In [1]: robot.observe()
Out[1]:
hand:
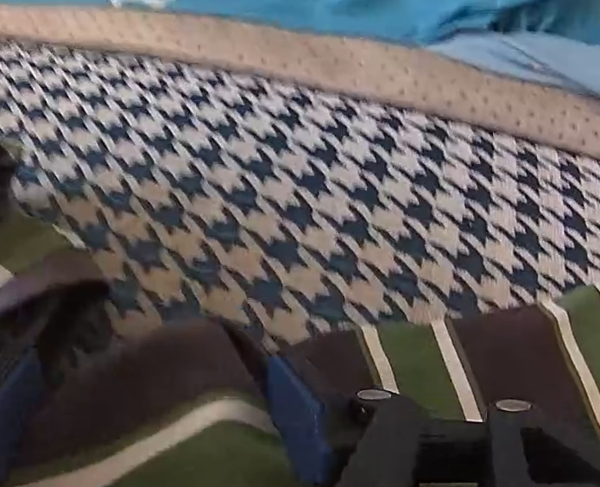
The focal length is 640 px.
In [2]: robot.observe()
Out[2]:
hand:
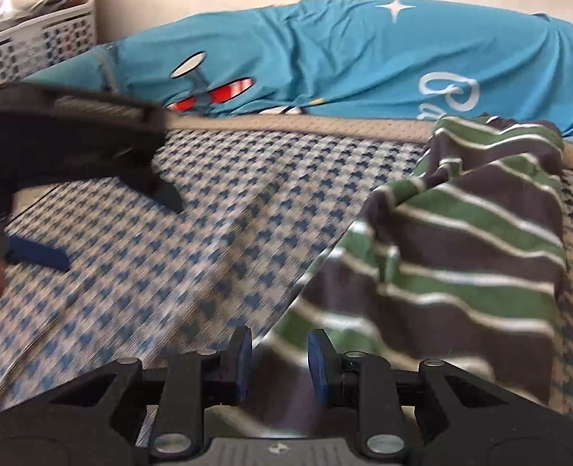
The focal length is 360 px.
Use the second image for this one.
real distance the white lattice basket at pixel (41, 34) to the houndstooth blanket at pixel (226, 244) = 622 mm
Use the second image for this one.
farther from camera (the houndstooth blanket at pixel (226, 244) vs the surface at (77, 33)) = The surface at (77, 33)
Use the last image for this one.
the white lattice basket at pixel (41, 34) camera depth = 508 mm
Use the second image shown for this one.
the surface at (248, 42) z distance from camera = 486 mm
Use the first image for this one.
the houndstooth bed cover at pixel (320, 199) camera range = 282 mm
